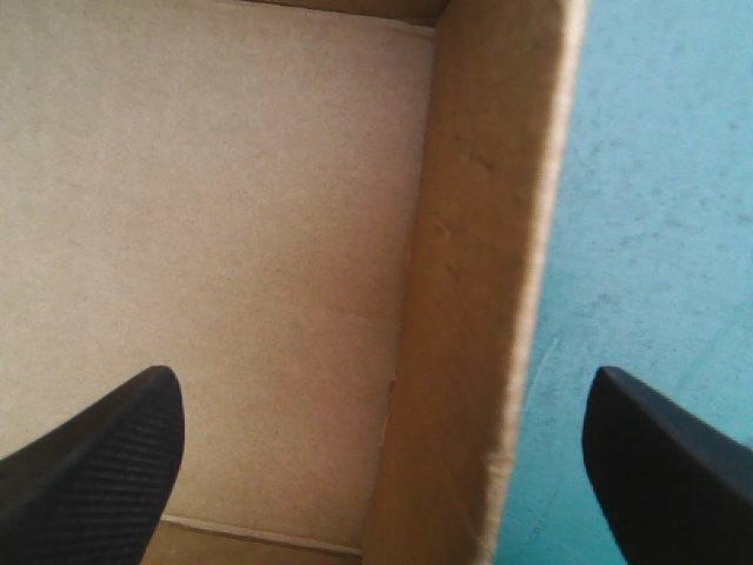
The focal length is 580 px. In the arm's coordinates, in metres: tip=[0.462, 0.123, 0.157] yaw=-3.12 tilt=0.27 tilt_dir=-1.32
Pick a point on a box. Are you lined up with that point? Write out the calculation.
Box: pixel (286, 205)
Where the gripper would land: (392, 333)
Gap right in the image ≈ -0.035 m
Gap up in the image ≈ 0.041 m
Image right, in the arm's axes = (cos(yaw), sin(yaw)) = (cos(-3.12), sin(-3.12)) = (-1.000, -0.022)
Image up, in the arm's axes = (-sin(yaw), cos(yaw)) = (0.022, -1.000)
Move = gap right × image right + gap up × image up = -0.035 × (-1.000, -0.022) + 0.041 × (0.022, -1.000) = (0.036, -0.040) m
New position = tip + move = (0.462, 0.123) + (0.036, -0.040) = (0.498, 0.083) m
Length of the move = √(0.036² + (-0.040)²) = 0.054 m
Lined up (within 0.02 m)? 0.054 ≥ 0.02, so no
